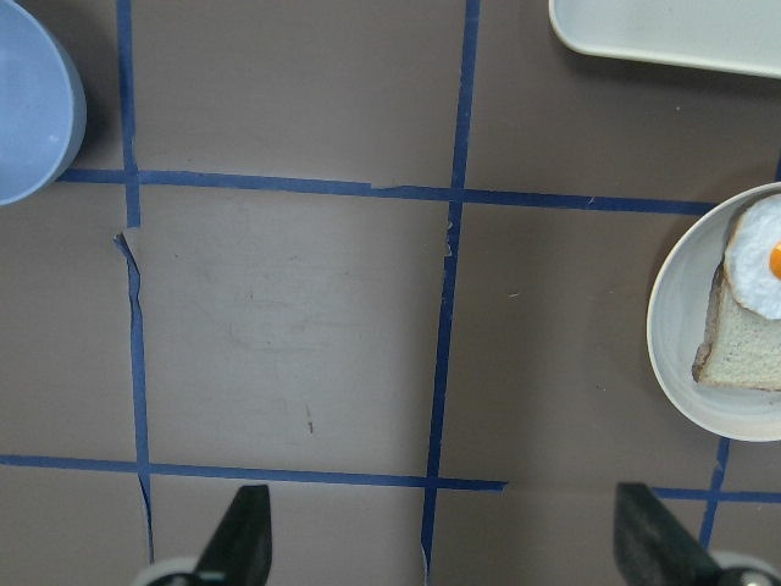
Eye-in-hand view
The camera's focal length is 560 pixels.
Is the target, the bread, left or right of where the fingers are?
Options: right | left
Answer: right
Tell me the distance from the viewpoint to the bread.
Options: 0.684 m | 0.430 m | 1.088 m | 0.270 m
Answer: 0.430 m
